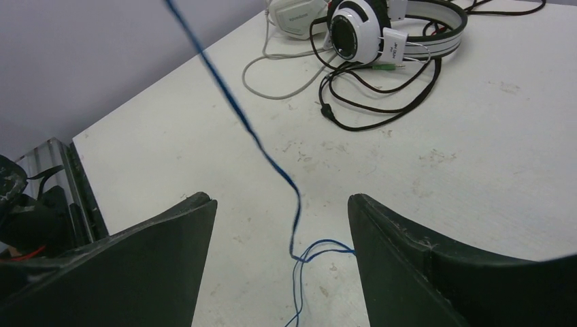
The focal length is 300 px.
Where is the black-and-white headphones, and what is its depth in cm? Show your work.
Location: (363, 37)
Endpoints: (328, 32), (462, 32)
Size in pixels = 462 - 328 = 134 px
Physical size ≈ 18.5 cm
Distance = focal length × physical size / size in pixels = 300 × 18.5 / 134 = 41.4 cm
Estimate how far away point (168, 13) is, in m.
0.65
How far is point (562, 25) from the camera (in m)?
0.41
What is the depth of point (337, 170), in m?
0.36
